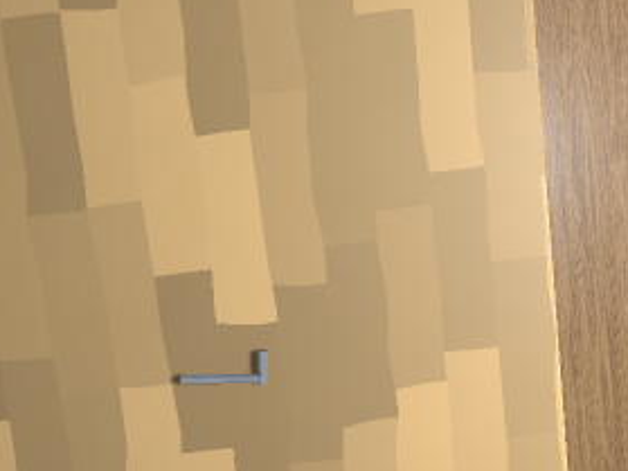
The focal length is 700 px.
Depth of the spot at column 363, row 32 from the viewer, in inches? about 17.0 inches
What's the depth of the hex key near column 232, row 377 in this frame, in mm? about 448 millimetres
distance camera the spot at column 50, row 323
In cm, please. about 44.7 centimetres
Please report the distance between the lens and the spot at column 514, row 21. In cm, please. about 43.4 centimetres
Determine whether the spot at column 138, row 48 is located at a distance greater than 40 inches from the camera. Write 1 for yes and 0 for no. 0
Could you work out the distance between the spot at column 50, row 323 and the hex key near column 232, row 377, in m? about 0.121 metres
